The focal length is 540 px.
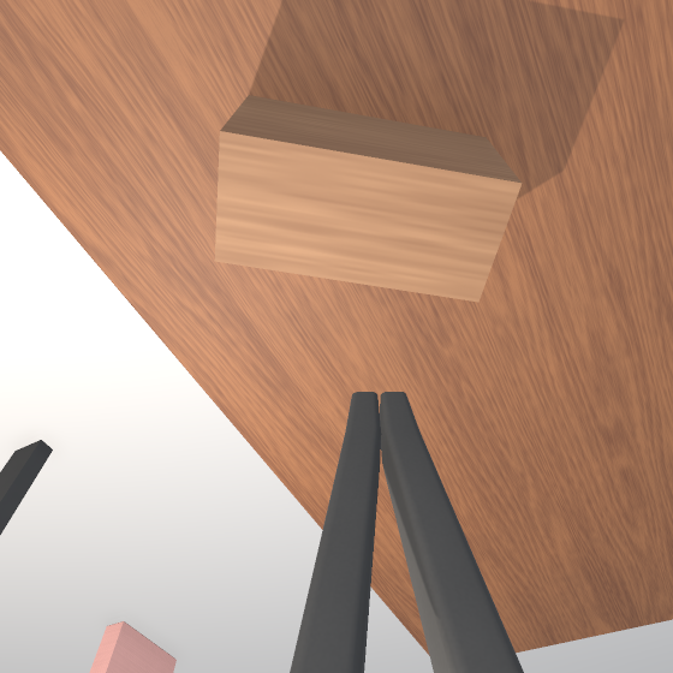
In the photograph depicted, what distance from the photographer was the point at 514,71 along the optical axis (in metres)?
0.245

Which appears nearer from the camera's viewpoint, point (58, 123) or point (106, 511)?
point (58, 123)

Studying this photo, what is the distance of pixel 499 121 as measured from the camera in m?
0.257

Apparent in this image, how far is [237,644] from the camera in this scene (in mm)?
2060

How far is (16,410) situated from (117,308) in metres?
0.460

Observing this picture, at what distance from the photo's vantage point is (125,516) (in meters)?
1.635

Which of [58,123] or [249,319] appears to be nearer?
[58,123]

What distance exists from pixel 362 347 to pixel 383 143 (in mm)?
142

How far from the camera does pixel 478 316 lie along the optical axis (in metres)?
0.319

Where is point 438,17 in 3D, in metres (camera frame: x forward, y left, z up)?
(0.233, -0.044, 0.138)

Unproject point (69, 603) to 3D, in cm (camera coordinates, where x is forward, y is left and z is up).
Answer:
(192.3, 95.1, -95.1)

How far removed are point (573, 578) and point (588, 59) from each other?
0.412 m

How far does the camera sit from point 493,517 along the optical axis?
1.385 feet

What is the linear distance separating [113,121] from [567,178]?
225 mm

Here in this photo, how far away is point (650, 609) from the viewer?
491mm

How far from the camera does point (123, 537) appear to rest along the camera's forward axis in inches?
66.79

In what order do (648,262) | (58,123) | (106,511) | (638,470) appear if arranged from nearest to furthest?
(58,123) → (648,262) → (638,470) → (106,511)
